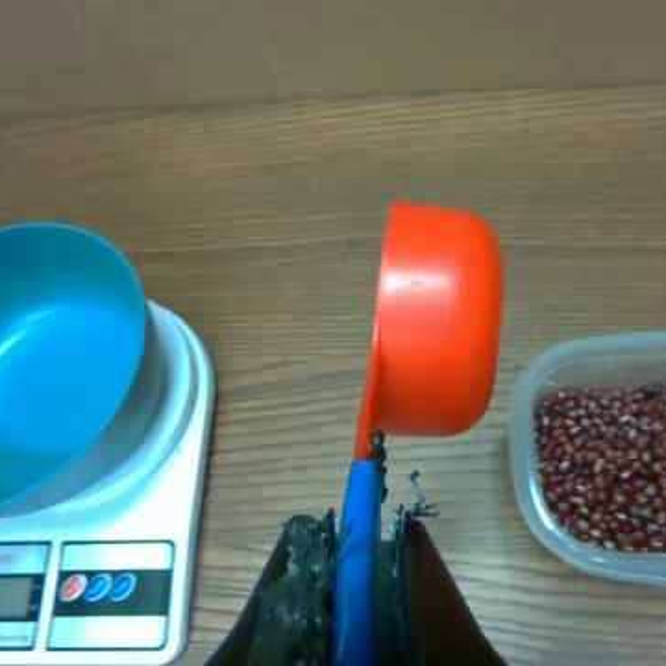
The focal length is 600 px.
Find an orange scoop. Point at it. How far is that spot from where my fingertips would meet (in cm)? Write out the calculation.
Where the fingertips would meet: pixel (375, 551), depth ≈ 9.5 cm
Orange scoop: pixel (437, 320), depth ≈ 12.9 cm
Forward = object depth - fingertip depth = 12.9 - 9.5 = 3.4 cm
Right of the fingertips ≈ 1.3 cm
Down from the fingertips ≈ -3.7 cm
Straight-line distance = sqrt(forward^2 + right^2 + down^2) = sqrt(3.4^2 + 1.3^2 + (-3.7)^2) = 5.2 cm
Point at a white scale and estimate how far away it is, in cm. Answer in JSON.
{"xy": [58, 583], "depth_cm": 33.2}
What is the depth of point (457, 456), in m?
0.364
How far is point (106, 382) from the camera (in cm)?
36.5
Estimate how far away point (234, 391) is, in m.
0.399
